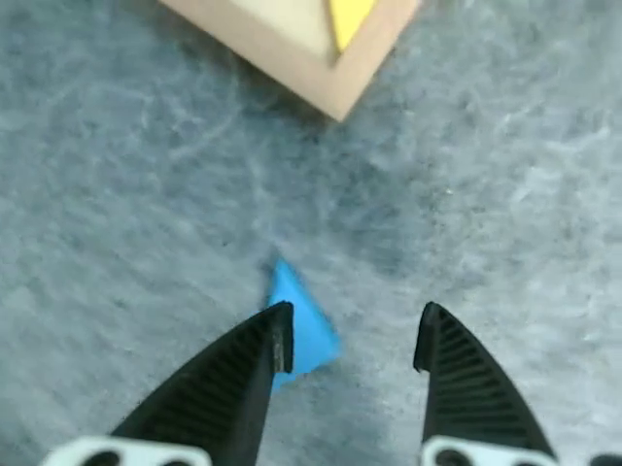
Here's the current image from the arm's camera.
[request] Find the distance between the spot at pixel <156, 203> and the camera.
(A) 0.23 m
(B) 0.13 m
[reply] (B) 0.13 m
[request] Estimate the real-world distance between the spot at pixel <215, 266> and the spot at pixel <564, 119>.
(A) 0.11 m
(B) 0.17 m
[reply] (A) 0.11 m
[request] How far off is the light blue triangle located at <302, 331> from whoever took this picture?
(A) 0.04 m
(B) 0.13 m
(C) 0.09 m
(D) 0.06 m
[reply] (B) 0.13 m
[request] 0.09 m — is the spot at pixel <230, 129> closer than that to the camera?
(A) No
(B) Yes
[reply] (A) No
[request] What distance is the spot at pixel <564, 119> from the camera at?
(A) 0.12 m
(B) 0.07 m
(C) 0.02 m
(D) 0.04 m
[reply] (A) 0.12 m
